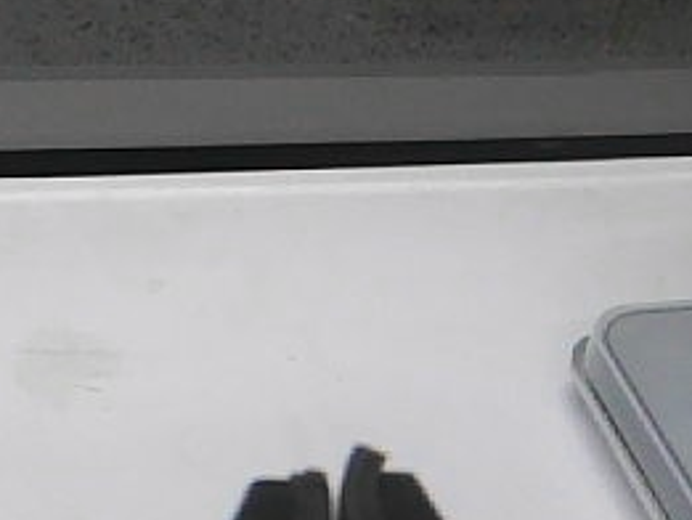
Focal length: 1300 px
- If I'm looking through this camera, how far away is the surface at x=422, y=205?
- Its depth is about 597 millimetres.
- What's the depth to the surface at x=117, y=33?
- 546 millimetres, roughly.
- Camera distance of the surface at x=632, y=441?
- About 442 millimetres.
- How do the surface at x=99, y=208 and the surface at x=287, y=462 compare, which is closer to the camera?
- That would be the surface at x=287, y=462.
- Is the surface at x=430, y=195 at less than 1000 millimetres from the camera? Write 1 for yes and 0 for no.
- 1
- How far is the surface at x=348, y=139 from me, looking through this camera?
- That's 617 millimetres.
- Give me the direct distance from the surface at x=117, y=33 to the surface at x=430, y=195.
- Close to 162 millimetres.
